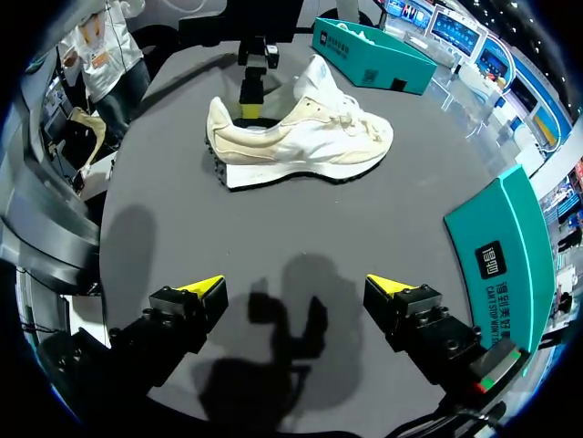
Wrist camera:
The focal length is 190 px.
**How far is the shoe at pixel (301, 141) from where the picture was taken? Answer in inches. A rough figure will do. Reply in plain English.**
The shoe at pixel (301, 141) appears at a camera distance of 8 in.

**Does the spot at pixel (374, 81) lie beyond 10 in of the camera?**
Yes.

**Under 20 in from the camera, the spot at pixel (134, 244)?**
Yes.

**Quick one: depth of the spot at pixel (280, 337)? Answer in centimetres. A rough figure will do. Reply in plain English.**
The camera is separated from the spot at pixel (280, 337) by 19 cm.

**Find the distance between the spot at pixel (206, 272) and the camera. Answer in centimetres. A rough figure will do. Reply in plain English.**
The z-distance from the camera to the spot at pixel (206, 272) is 22 cm.

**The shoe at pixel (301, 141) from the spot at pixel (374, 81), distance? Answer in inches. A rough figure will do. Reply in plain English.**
The shoe at pixel (301, 141) and the spot at pixel (374, 81) sit about 16 in from each other.

